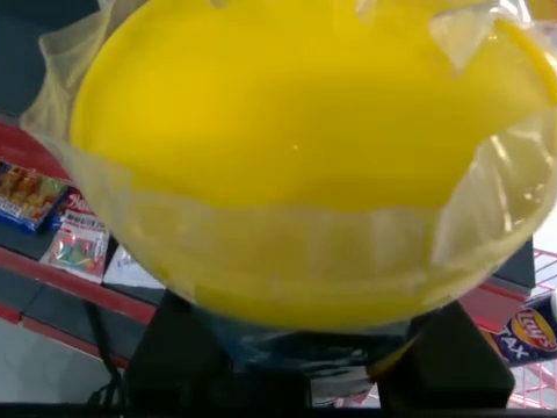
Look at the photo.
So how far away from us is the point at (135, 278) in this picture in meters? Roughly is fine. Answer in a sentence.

Measured from the camera, the point at (135, 278) is 0.68 metres away.

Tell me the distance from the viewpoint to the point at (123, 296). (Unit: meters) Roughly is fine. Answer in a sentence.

The point at (123, 296) is at a depth of 0.67 metres.

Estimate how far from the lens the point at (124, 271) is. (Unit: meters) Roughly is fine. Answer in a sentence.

The estimated depth of the point at (124, 271) from the camera is 0.68 metres.

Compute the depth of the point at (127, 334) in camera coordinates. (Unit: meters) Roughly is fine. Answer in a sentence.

In camera coordinates, the point at (127, 334) has a depth of 1.01 metres.

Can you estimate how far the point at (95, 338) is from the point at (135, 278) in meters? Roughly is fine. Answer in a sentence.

The distance separating the point at (135, 278) and the point at (95, 338) is roughly 0.46 metres.

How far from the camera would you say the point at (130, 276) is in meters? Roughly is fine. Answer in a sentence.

The point at (130, 276) is at a depth of 0.67 metres.

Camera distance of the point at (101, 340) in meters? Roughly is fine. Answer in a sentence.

The distance between the lens and the point at (101, 340) is 1.00 metres.

